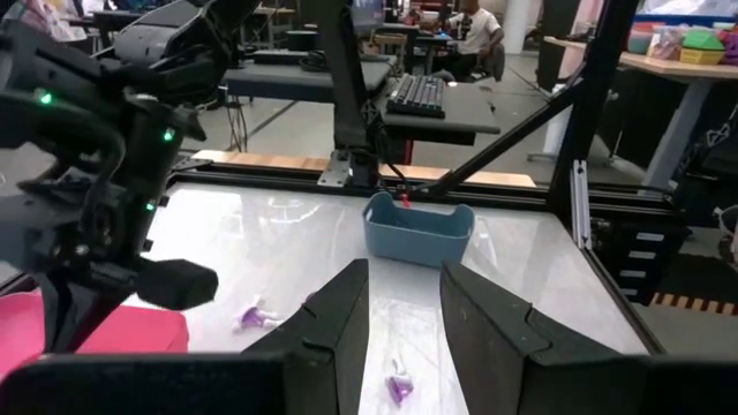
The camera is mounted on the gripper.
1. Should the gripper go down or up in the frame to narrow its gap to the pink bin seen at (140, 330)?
down
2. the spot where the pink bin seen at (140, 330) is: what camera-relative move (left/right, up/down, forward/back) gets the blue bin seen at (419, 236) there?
left 11.0 in / down 3.0 in / back 5.9 in
